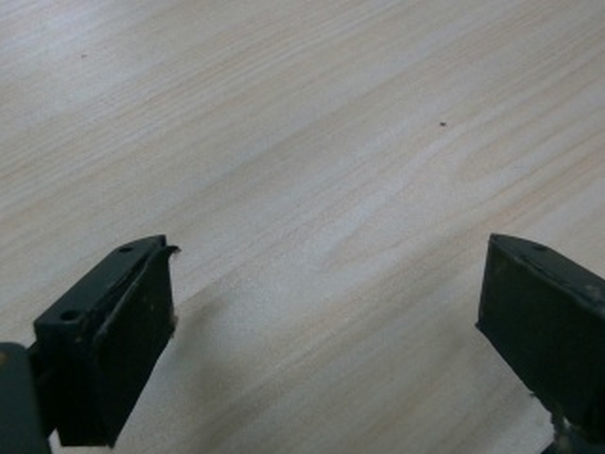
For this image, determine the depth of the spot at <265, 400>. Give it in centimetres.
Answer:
approximately 10.3 centimetres
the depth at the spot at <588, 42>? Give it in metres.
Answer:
approximately 0.155 metres
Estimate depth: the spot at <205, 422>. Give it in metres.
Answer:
approximately 0.101 metres
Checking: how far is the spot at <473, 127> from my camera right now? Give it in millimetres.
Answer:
approximately 138 millimetres
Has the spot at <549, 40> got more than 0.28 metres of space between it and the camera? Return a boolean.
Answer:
false
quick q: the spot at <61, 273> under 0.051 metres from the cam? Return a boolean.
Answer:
false
